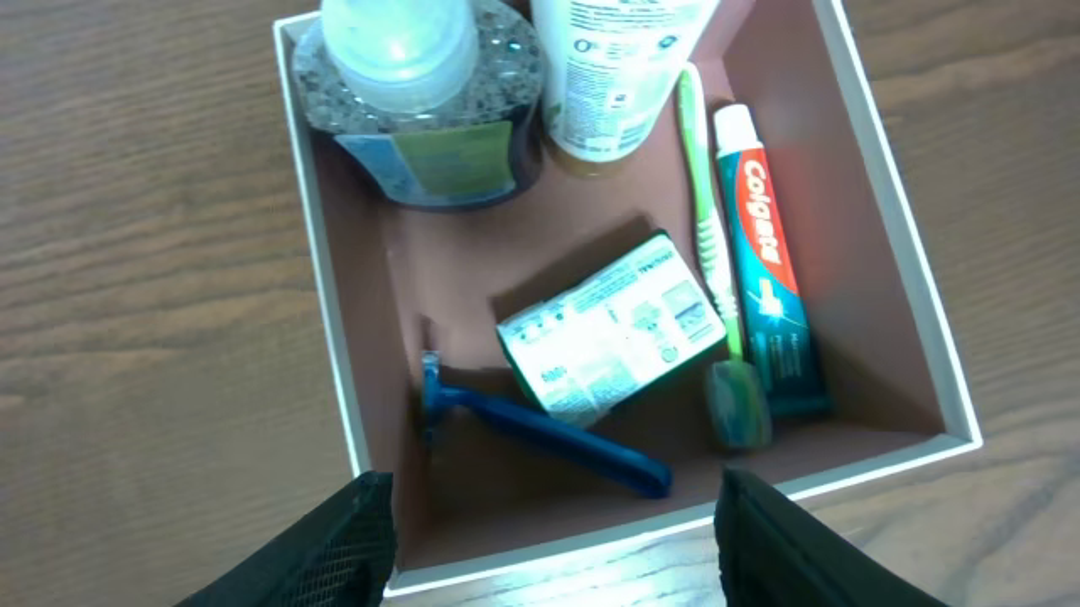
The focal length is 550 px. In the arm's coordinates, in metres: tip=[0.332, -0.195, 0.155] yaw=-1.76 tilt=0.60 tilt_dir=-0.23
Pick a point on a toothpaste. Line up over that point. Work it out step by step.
Toothpaste: at (782, 353)
Where the gripper would land: (531, 432)
Gap right in the image ≈ 0.112 m
Gap up in the image ≈ 0.035 m
Image right, in the arm's axes = (cos(yaw), sin(yaw)) = (cos(-1.76), sin(-1.76)) = (-0.188, -0.982)
Image up, in the arm's axes = (-sin(yaw), cos(yaw)) = (0.982, -0.188)
Move = gap right · image right + gap up · image up = 0.112 · (-0.188, -0.982) + 0.035 · (0.982, -0.188) = (0.013, -0.117) m
Target = tip + move = (0.332, -0.195) + (0.013, -0.117) = (0.345, -0.312) m
Length of the move = √(0.013² + (-0.117)²) = 0.118 m
Lined up before moving (within 0.02 m)? 0.118 ≥ 0.02, so no
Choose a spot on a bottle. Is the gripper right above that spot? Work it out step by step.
Bottle: at (417, 69)
Where the gripper would land: (531, 432)
Gap right in the image ≈ -0.033 m
Gap up in the image ≈ 0.105 m
Image right, in the arm's axes = (cos(yaw), sin(yaw)) = (cos(-1.76), sin(-1.76)) = (-0.188, -0.982)
Image up, in the arm's axes = (-sin(yaw), cos(yaw)) = (0.982, -0.188)
Move = gap right · image right + gap up · image up = -0.033 · (-0.188, -0.982) + 0.105 · (0.982, -0.188) = (0.109, 0.013) m
Target = tip + move = (0.332, -0.195) + (0.109, 0.013) = (0.441, -0.182) m
Length of the move = √(0.109² + 0.013²) = 0.110 m
Lined up (within 0.02 m)? 0.110 ≥ 0.02, so no
